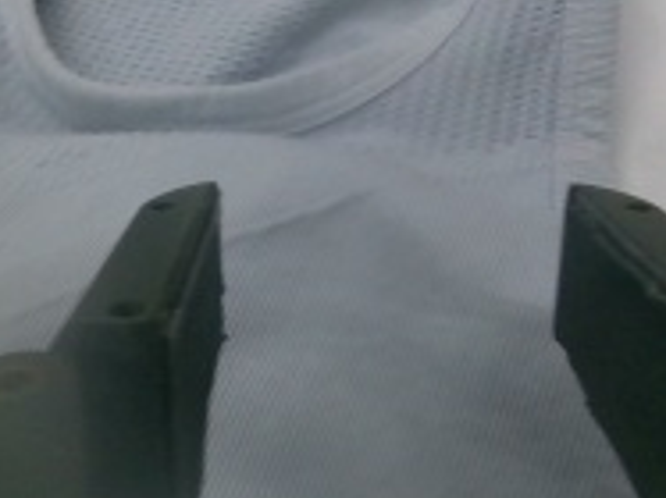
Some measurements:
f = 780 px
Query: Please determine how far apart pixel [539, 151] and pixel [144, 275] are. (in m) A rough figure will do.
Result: Approximately 0.13 m.
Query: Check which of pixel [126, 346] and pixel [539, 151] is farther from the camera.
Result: Pixel [539, 151].
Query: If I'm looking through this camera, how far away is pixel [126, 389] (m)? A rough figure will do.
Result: Approximately 0.07 m.
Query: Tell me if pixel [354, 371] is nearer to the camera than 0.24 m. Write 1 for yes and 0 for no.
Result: 1
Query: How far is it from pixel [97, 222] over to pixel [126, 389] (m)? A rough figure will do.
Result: Approximately 0.10 m.
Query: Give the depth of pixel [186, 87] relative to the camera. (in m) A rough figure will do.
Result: Approximately 0.19 m.
